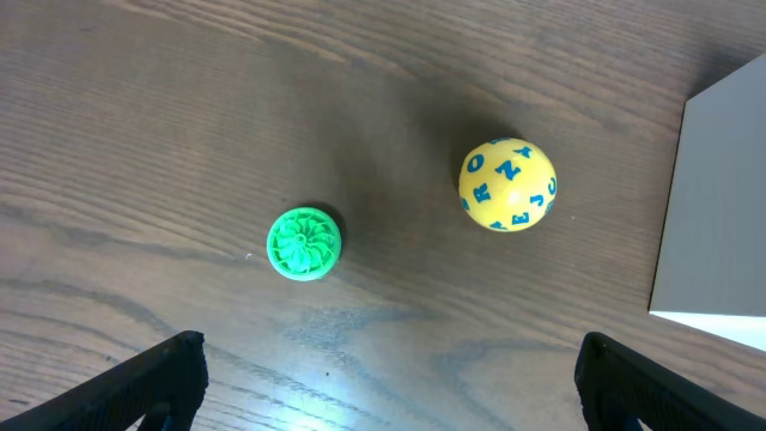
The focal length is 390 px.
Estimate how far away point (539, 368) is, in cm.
28.3
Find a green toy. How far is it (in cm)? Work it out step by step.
Pixel: (304, 234)
Opposite edges: (267, 244), (340, 244)
Span in pixels = 340 - 267 = 73 px
Real span ≈ 5.1 cm
Distance from the camera = focal length × real span / span in pixels = 390 × 5.1 / 73 = 27.2 cm
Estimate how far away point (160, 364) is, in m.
0.079
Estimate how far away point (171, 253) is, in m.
0.292
